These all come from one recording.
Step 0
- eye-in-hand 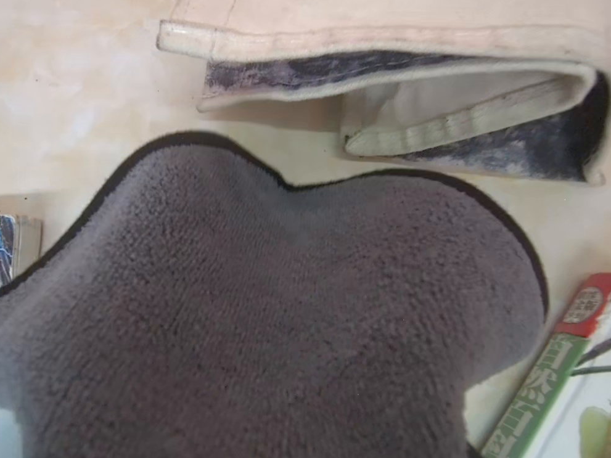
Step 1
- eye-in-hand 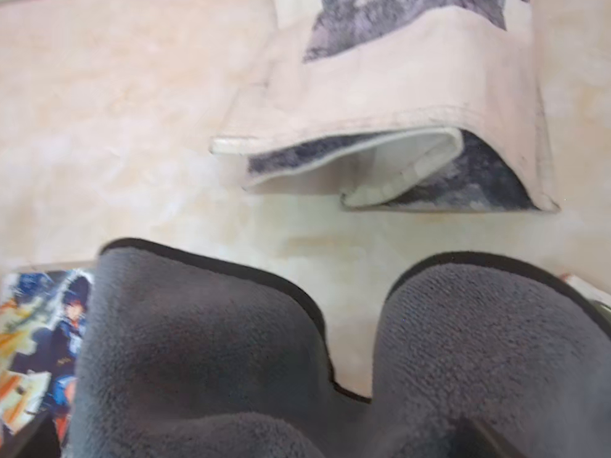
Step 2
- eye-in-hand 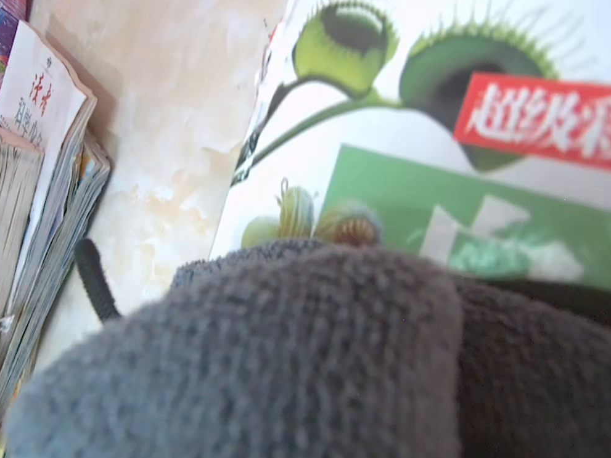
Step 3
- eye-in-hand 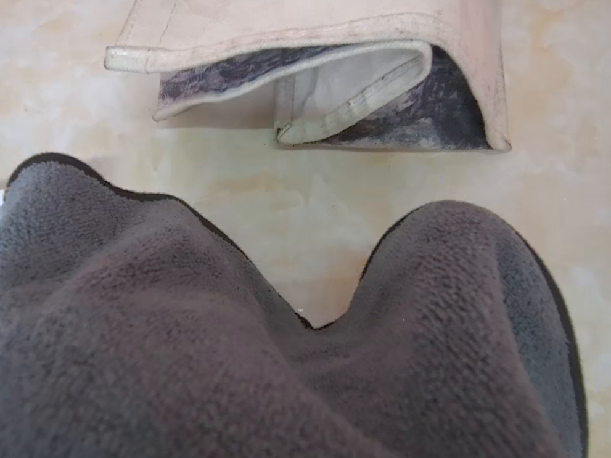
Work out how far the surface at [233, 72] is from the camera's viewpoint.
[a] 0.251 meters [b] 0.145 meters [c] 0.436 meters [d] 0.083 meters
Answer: a
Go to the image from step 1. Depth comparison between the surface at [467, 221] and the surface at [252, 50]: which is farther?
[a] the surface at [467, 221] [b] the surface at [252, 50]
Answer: b
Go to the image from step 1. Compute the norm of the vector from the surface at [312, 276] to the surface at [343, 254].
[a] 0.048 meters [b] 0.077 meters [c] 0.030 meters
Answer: c
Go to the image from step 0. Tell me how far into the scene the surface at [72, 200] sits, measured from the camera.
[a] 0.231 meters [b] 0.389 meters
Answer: a
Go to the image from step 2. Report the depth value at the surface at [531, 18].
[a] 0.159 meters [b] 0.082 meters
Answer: b
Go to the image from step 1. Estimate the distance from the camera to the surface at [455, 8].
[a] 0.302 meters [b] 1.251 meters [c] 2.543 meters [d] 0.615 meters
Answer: a
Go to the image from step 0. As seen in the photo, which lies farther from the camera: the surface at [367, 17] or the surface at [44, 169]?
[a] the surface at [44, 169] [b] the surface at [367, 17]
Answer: a
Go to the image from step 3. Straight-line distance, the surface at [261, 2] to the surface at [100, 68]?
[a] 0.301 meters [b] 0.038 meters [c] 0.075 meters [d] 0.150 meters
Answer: d
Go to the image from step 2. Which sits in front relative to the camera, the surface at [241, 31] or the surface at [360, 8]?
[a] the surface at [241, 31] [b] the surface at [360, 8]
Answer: b
